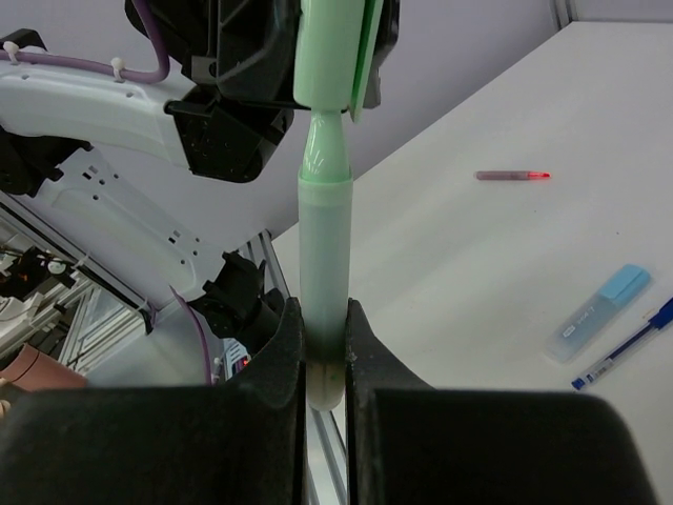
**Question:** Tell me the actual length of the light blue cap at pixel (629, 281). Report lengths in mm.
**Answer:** Roughly 43 mm

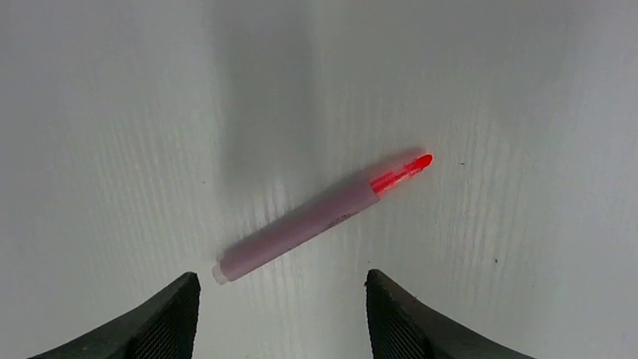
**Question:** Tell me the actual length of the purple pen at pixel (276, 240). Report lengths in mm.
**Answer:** Roughly 112 mm

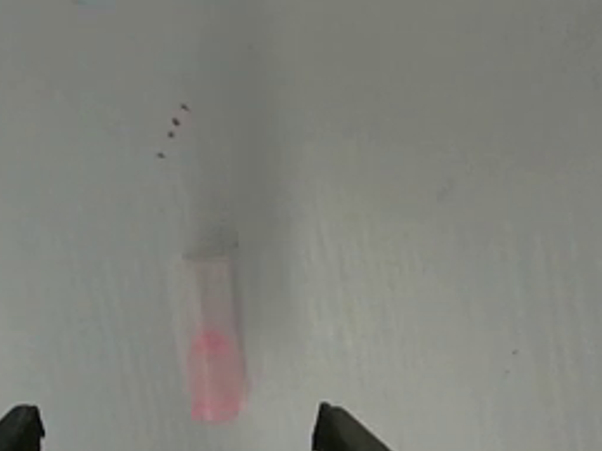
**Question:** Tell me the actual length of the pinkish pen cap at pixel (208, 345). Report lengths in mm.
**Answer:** Roughly 43 mm

